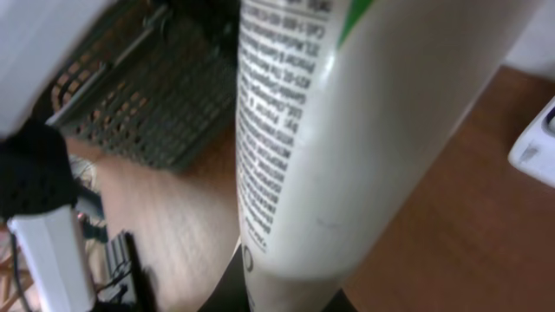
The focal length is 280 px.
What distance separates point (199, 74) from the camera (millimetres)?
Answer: Roughly 553 mm.
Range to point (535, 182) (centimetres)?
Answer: Around 35.6 cm.
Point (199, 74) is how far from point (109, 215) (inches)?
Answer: They're about 17.5 in apart.
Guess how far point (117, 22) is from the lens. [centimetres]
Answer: Its depth is about 45.3 cm.
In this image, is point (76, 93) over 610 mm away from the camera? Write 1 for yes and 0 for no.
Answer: 0
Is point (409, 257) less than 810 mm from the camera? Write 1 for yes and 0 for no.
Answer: 1
